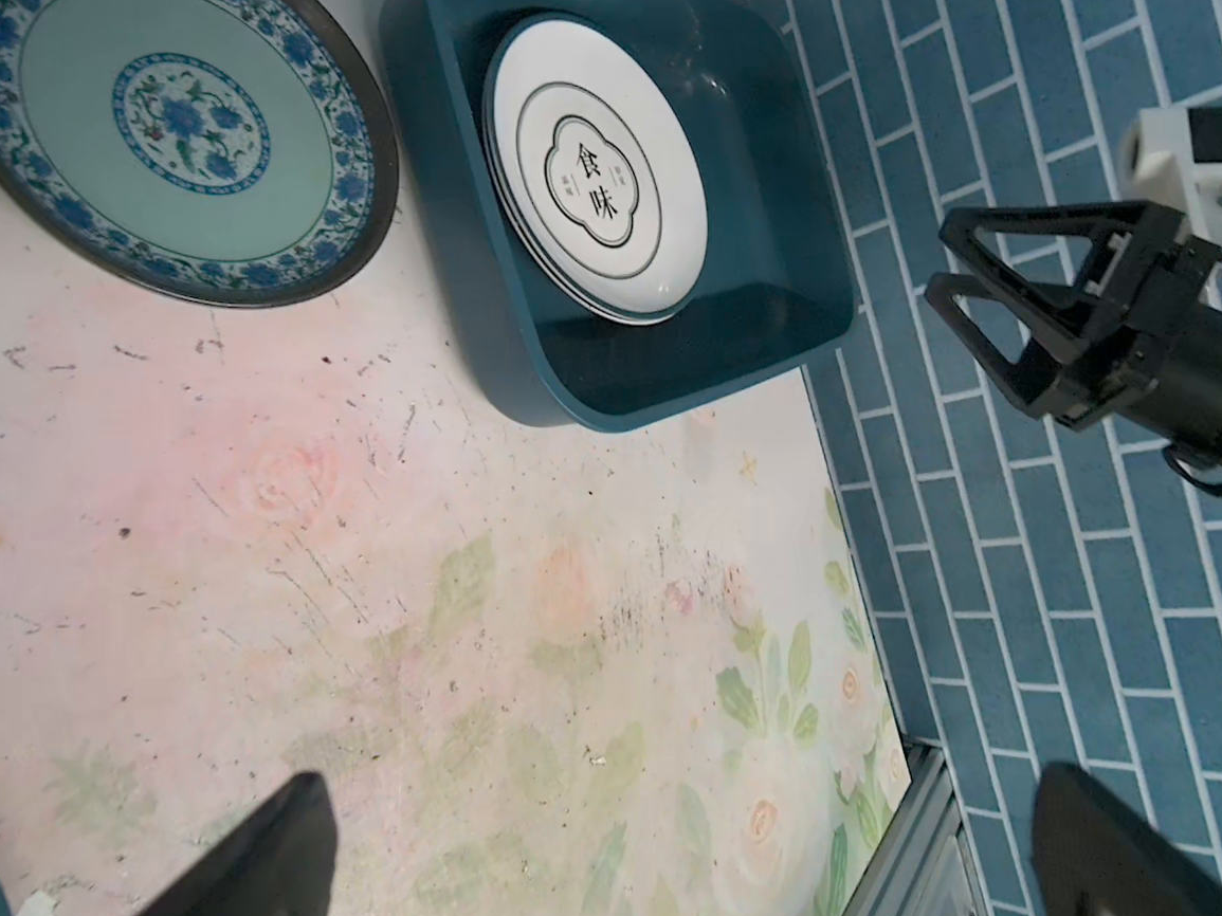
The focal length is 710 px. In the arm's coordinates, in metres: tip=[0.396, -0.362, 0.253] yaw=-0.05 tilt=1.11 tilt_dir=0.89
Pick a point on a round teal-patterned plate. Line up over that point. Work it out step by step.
Round teal-patterned plate: pixel (168, 102)
Where the gripper would land: (123, 725)
Error right in the image ≈ -0.034 m (measured parallel to the ground, though from here the point appears right of the landing spot)
Error up in the image ≈ 0.211 m
Image right, in the arm's axes = (cos(yaw), sin(yaw)) = (cos(-0.05), sin(-0.05)) = (0.999, -0.050)
Image up, in the arm's axes = (-sin(yaw), cos(yaw)) = (0.050, 0.999)
Move = error right · image right + error up · image up = -0.034 · (0.999, -0.050) + 0.211 · (0.050, 0.999) = (-0.023, 0.212) m
Goal = tip + move = (0.396, -0.362) + (-0.023, 0.212) = (0.373, -0.150) m
Length of the move = √((-0.023)² + 0.212²) = 0.213 m
Lined up before moving (within 0.02 m)? 0.213 ≥ 0.02, so no
